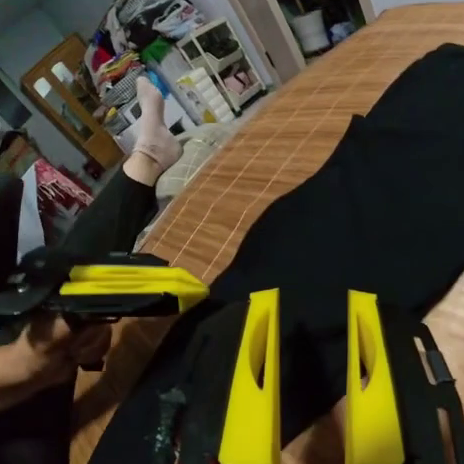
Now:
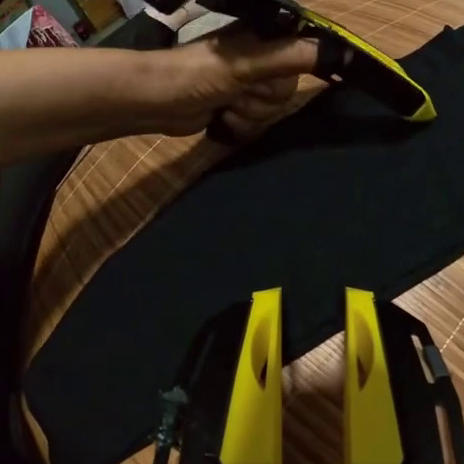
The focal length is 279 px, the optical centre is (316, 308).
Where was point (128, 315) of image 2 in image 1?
[136, 460]
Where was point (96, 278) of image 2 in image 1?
[112, 430]
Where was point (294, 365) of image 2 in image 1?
out of view
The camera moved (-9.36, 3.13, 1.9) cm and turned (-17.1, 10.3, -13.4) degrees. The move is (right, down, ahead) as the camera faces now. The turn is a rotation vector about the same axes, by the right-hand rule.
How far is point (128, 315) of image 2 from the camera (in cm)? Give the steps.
Match in image 1: (136, 460)
Lens distortion: too large to triangulate
Depth by eye ~ 19.0 cm
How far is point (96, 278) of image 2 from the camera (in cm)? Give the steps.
Match in image 1: (112, 430)
Lens distortion: too large to triangulate
Depth by eye ~ 20.2 cm
